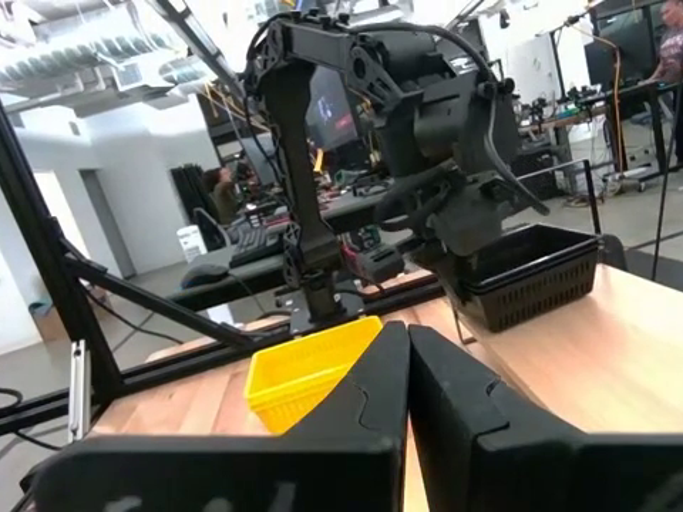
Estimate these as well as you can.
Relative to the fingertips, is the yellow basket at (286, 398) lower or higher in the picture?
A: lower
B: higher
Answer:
A
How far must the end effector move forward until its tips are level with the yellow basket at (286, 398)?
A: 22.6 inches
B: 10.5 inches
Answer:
B
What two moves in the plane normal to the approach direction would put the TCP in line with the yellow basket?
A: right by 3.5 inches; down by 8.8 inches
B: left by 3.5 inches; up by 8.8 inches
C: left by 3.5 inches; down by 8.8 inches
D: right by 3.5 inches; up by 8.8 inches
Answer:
C
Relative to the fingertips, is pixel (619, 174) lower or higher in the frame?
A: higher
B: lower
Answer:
A
